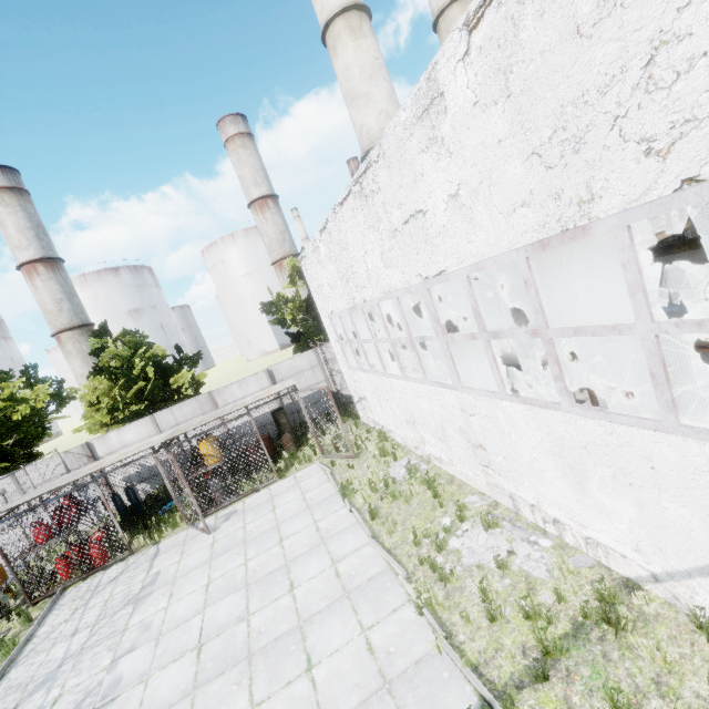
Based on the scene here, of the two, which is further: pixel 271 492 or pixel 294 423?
pixel 294 423

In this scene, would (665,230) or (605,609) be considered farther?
(665,230)

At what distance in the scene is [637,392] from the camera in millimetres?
5875

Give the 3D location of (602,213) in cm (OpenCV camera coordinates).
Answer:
(257, -147, 368)

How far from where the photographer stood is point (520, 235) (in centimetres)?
470

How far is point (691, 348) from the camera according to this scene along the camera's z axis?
3.73 meters

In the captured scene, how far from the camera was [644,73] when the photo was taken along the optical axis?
117 inches

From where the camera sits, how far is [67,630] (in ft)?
30.6

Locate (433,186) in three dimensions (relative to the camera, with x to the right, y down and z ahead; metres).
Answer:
(1.31, -2.77, 5.86)

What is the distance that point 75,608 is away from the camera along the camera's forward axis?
10203 millimetres

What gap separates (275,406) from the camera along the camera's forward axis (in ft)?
56.5

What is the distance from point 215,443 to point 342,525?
6.49 meters

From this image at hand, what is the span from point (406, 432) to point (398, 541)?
4217 mm

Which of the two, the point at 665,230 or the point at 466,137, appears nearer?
the point at 466,137

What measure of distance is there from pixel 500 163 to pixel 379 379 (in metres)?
8.35

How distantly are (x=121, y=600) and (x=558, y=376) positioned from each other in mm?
12257

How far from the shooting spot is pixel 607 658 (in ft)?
14.7

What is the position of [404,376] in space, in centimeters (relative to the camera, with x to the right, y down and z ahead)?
(145, 62, 1023)

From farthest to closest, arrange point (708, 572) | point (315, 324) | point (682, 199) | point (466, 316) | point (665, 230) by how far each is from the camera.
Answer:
point (315, 324) → point (466, 316) → point (665, 230) → point (708, 572) → point (682, 199)

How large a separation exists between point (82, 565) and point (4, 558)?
2150 millimetres

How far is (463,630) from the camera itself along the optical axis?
5.49 m

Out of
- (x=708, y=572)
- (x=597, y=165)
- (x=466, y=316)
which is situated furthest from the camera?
(x=466, y=316)

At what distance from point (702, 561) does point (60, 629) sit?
14.0 m
